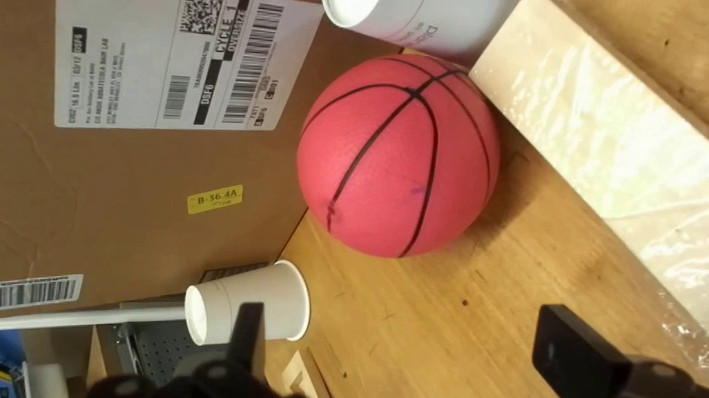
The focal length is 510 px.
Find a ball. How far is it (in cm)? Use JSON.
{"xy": [400, 158], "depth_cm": 25.5}
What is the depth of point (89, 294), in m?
0.48
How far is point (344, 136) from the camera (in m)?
0.27
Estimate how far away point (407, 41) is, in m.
0.28
